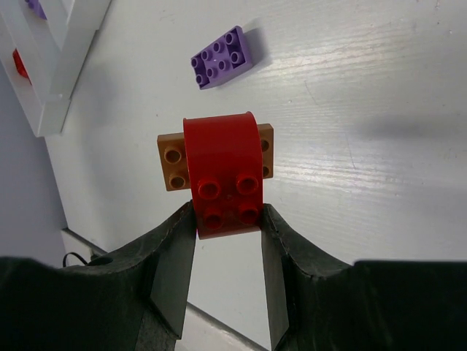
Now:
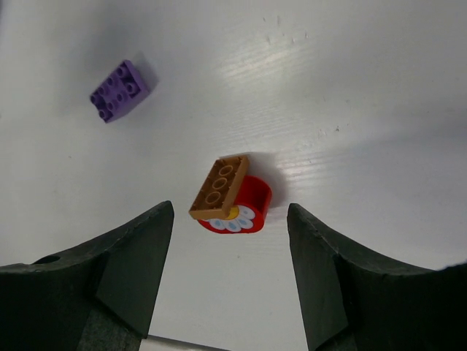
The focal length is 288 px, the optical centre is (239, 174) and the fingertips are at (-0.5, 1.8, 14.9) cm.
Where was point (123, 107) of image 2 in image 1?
[222, 76]
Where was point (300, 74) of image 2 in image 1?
[445, 76]
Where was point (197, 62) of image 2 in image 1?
[316, 41]
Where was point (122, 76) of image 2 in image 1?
[229, 43]
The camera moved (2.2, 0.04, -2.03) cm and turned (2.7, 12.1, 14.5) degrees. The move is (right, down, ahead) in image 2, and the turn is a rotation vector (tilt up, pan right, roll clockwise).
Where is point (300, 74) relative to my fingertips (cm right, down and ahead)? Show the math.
Match in image 1: (445, 76)
Lens distortion: small
Corrected for the turn = (445, 76) rotated by (-2.7, -12.1, -14.5) degrees = (338, 65)
Disparity in x = 338 - 300 = 38 px
Pixels from centre = 338 - 239 = 99 px
Depth = (focal length × move right - pixels from centre × move ahead) / disparity = (288 × 2.2 - 99 × (-2.03)) / 38 = (633.6 - (-200.97)) / 38 = 834.57 / 38 = 22.0 cm
Right of the camera = (x - centre x) × depth / focal length = (300 - 239) × 22.0 / 288 = 4.7 cm
Down from the camera = (y - centre y) × depth / focal length = (74 - 174) × 22.0 / 288 = -7.6 cm
From the fingertips = (right, down, depth) - fingertips = (4.7, -7.6, 22.0) - (-0.5, 1.8, 14.9) = (5.2, -9.4, 7.1) cm
Between the fingers? no
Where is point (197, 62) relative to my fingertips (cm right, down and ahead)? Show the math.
Match in image 1: (316, 41)
Lens distortion: small
Corrected for the turn = (316, 41) rotated by (-2.7, -12.1, -14.5) degrees = (221, 53)
Disparity in x = 221 - 197 = 24 px
Pixels from centre = 221 - 239 = -18 px
Depth = (focal length × move right - pixels from centre × move ahead) / disparity = (288 × 2.2 - (-18) × (-2.03)) / 24 = (633.6 - 36.54) / 24 = 597.06 / 24 = 24.9 cm
Right of the camera = (x - centre x) × depth / focal length = (197 - 239) × 24.9 / 288 = -3.6 cm
Down from the camera = (y - centre y) × depth / focal length = (62 - 174) × 24.9 / 288 = -9.7 cm
From the fingertips = (right, down, depth) - fingertips = (-3.6, -9.7, 24.9) - (-0.5, 1.8, 14.9) = (-3.1, -11.5, 10.0) cm
Between the fingers? no
